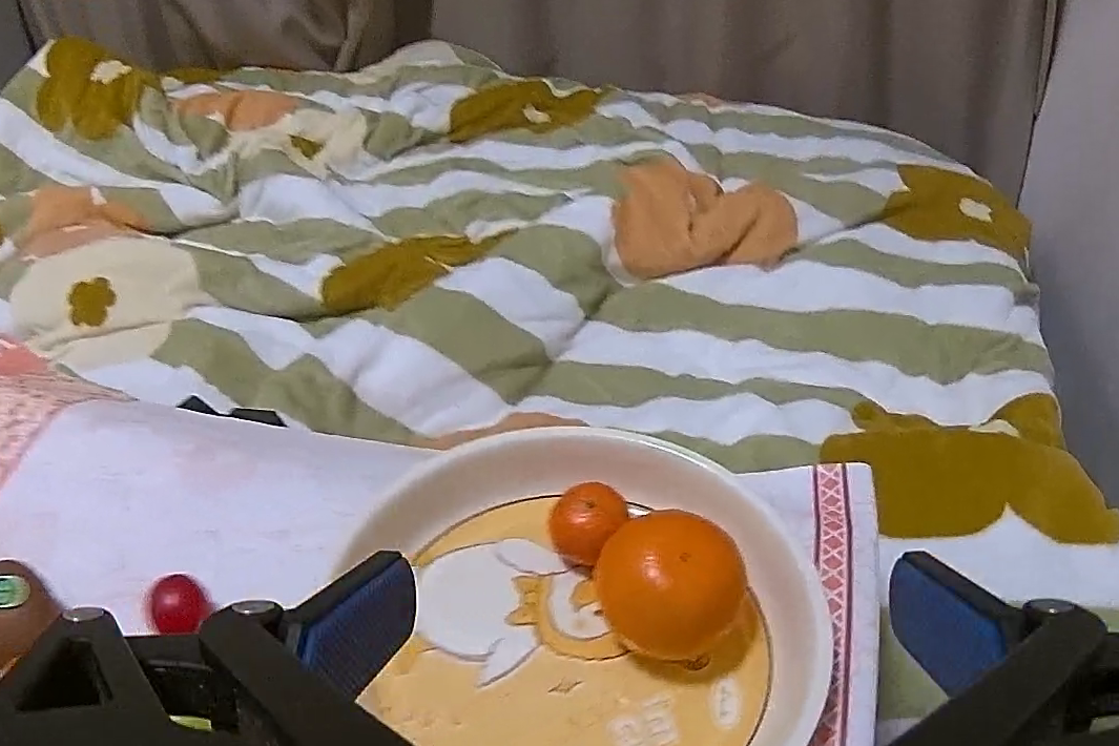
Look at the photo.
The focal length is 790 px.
If the robot picked up the bowl at column 469, row 514, it would carry it to the large orange at column 667, row 575 by moving it to the right in the frame.
From the camera's view, relative to the red fruit at column 177, row 603, the bowl at column 469, row 514 is on the right.
